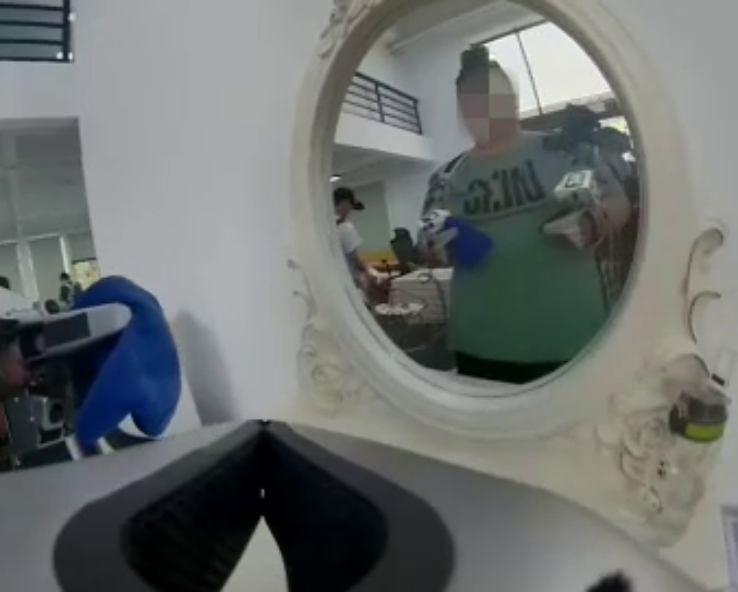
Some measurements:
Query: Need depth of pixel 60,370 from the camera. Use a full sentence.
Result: From where the picture was taken, pixel 60,370 is about 178 millimeters away.
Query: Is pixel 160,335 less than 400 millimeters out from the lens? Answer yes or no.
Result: Yes.
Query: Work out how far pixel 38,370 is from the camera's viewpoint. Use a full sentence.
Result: From where the picture was taken, pixel 38,370 is about 171 millimeters away.
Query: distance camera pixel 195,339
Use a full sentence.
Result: Relative to the camera, pixel 195,339 sits at a depth of 944 millimeters.
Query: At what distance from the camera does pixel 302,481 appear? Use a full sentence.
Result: Pixel 302,481 is at a depth of 86 millimeters.
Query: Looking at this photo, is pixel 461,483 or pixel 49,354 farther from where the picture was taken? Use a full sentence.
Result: For pixel 461,483 versus pixel 49,354, the deeper object is pixel 49,354.
